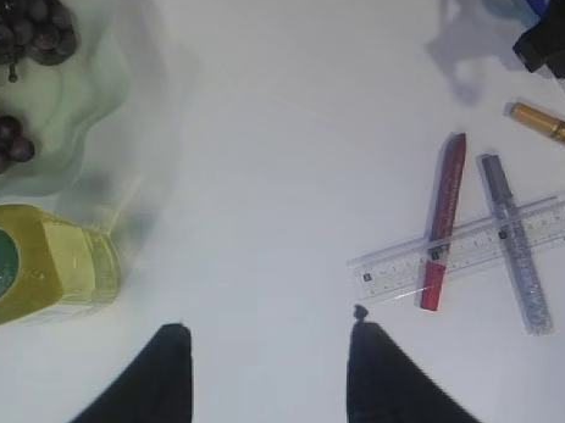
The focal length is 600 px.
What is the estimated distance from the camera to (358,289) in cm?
44.0

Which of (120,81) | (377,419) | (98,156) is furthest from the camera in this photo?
(98,156)

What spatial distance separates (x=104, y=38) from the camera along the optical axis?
0.420m

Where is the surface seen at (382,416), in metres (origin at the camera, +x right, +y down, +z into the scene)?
(0.015, 0.031, 0.093)

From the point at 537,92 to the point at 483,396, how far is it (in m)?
0.229

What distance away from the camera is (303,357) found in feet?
1.421

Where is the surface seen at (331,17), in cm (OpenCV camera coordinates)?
(3.8, -15.1, 47.1)

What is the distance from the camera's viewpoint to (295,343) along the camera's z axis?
0.435 metres

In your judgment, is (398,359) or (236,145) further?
(236,145)

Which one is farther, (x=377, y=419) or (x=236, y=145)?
(x=236, y=145)

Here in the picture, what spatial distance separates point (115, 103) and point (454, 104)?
0.251m

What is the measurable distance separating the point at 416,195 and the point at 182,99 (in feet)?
0.631

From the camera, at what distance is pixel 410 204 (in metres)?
0.450

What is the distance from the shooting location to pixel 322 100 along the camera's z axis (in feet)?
1.513

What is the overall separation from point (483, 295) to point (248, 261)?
0.172 meters

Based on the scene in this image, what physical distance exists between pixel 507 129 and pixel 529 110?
2.0 centimetres

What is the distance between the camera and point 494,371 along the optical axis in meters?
0.434

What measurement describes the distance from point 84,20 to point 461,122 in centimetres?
29.4

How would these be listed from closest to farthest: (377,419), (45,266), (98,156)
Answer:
(377,419) < (45,266) < (98,156)

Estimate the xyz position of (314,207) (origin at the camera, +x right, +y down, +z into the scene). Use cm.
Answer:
(2.4, -0.3, 44.9)

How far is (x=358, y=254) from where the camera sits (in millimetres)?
444

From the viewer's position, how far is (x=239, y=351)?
1.421ft

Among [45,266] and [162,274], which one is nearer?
[45,266]
